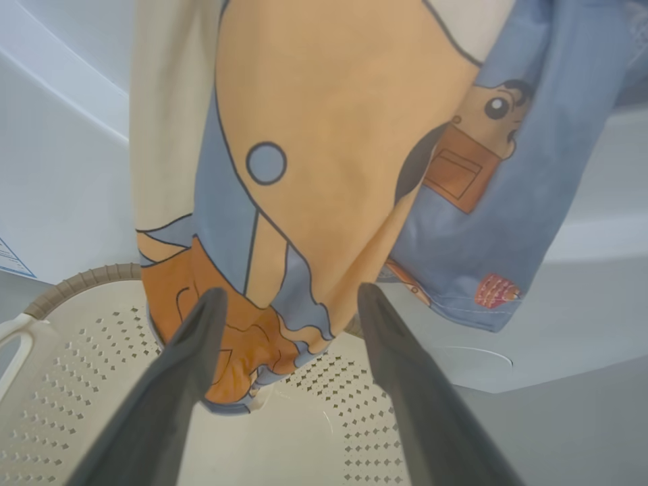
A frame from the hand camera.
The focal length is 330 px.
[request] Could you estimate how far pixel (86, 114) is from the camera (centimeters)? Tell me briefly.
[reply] About 12.9cm.
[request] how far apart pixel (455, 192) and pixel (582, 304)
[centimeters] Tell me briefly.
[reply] Estimated: 16.1cm.
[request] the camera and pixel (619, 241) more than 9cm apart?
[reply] yes
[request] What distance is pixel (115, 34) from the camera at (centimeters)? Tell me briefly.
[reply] Pixel (115, 34) sits about 10.9cm away.
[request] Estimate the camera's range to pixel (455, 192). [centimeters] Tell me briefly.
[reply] Somewhere near 11.5cm.
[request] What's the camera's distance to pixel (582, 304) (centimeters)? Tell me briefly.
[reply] It's 21.3cm away.
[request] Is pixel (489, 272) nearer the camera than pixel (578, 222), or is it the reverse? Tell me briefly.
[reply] It's pixel (489, 272).
